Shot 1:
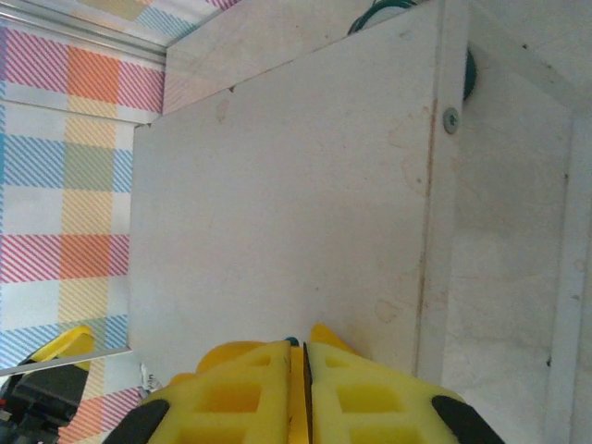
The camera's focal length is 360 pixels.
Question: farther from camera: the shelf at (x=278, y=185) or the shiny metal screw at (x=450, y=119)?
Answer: The shelf is further.

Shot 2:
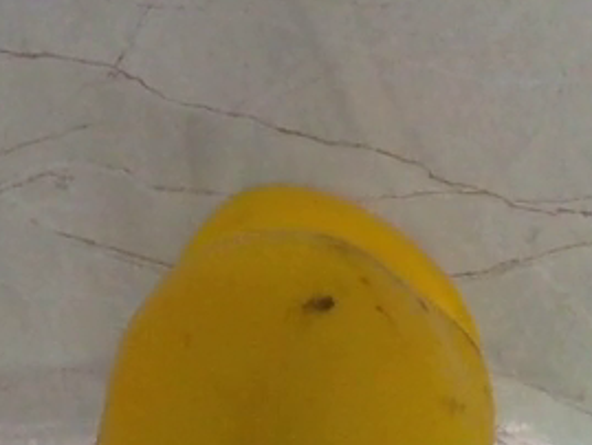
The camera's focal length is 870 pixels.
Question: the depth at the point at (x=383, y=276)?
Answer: The point at (x=383, y=276) sits about 79 mm away.

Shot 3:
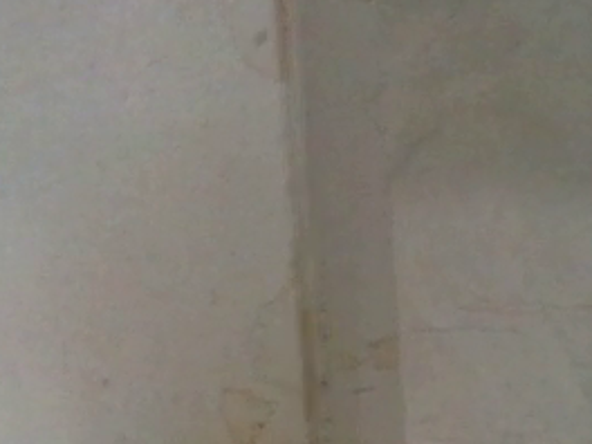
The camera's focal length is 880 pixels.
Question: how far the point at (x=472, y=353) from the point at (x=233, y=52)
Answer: Somewhere around 202 mm.

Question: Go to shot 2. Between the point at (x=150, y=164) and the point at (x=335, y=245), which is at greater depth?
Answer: It's the point at (x=150, y=164).

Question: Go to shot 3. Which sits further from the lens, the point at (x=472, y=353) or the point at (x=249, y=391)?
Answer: The more distant is the point at (x=472, y=353).

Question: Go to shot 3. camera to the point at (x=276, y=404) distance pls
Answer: I'd estimate 94 mm.

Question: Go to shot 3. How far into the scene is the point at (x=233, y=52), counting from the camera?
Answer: I'd say 94 mm.

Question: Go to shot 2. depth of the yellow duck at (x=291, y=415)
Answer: I'd estimate 73 mm.

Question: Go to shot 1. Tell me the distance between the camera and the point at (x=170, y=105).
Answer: 694 mm or so.

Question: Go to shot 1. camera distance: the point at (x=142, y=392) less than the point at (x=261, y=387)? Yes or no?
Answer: no

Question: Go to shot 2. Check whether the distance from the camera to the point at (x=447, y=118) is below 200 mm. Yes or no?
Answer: yes

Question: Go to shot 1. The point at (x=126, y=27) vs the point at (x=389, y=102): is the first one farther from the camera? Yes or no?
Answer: yes

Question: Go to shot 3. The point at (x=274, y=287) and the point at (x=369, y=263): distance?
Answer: Approximately 10 mm.

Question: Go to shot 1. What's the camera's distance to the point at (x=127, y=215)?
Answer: Its depth is about 759 mm.

